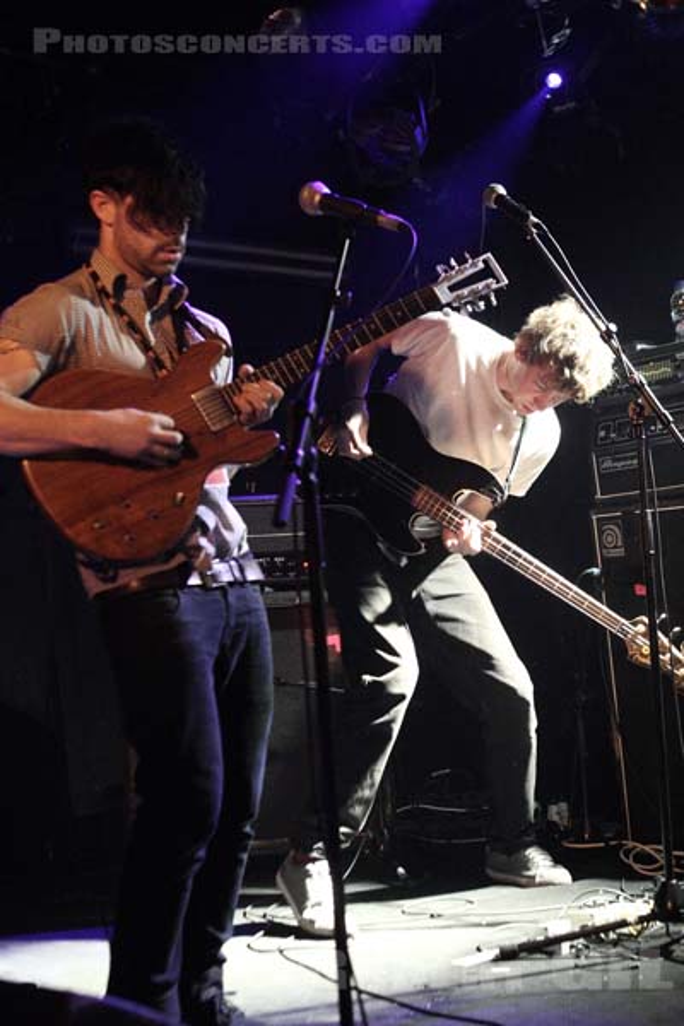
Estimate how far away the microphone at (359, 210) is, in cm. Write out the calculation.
Edge pixels: (298, 201), (410, 223)
Real size across the line of sight ≈ 27.8 cm
Size in the image = √((410 - 298)² + (223 - 201)²) = 114 px
Focal length ≈ 1060 px
Depth = focal length · real size / size in the image = 1060 · 27.8 / 114 = 258.5 cm
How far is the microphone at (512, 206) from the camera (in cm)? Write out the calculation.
Edge pixels: (488, 185), (533, 226)
Real size across the line of sight ≈ 18.1 cm
Size in the image = √((533 - 488)² + (226 - 185)²) = 61 px
Depth = focal length · real size / size in the image = 1060 · 18.1 / 61 = 314.5 cm
